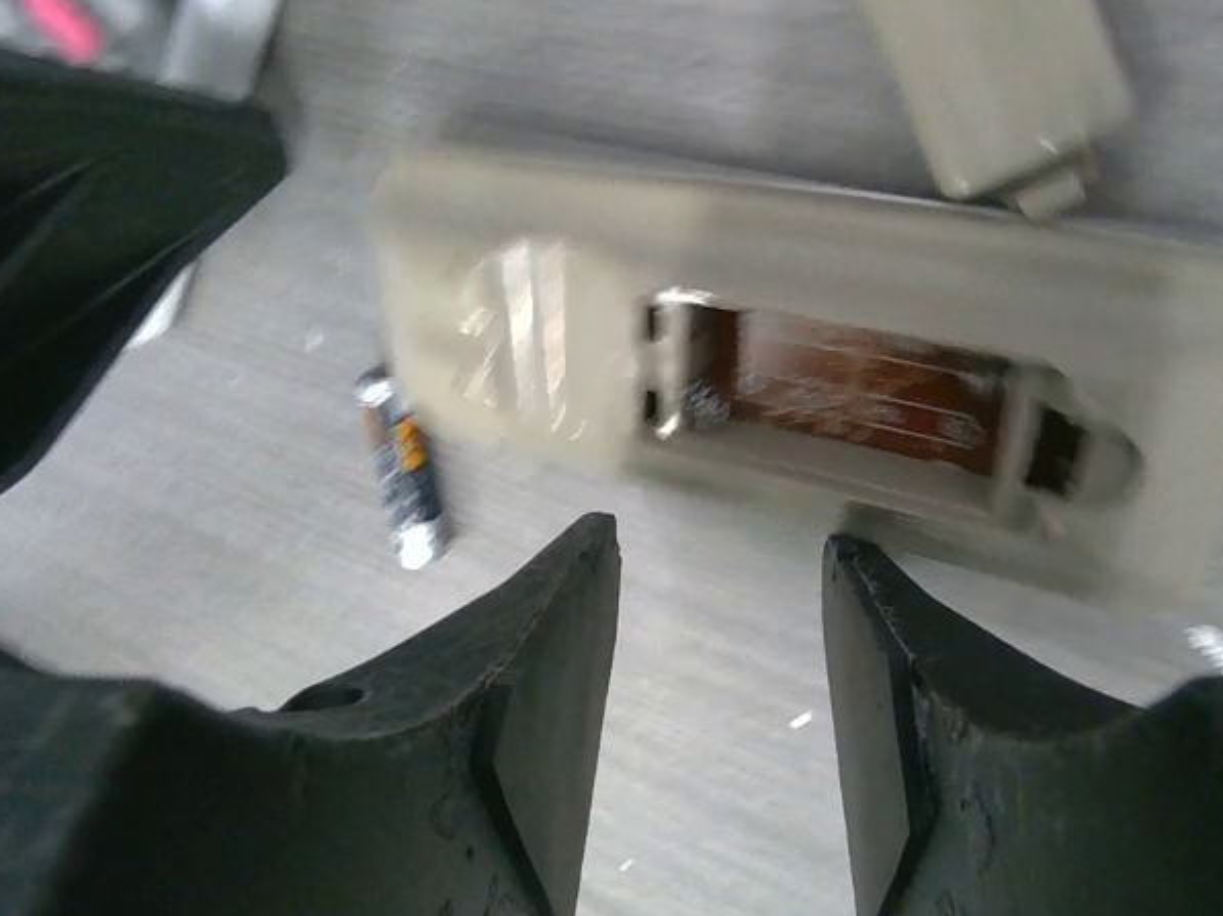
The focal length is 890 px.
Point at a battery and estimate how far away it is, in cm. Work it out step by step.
Location: (406, 468)
Edges: (380, 364), (428, 561)
Apparent size = √((428 − 380)² + (561 − 364)²) = 203 px
Physical size ≈ 4.3 cm
Depth = focal length × physical size / apparent size = 890 × 4.3 / 203 = 18.9 cm
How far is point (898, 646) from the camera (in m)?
0.09
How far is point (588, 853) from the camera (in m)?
0.22
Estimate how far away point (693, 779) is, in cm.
19.4
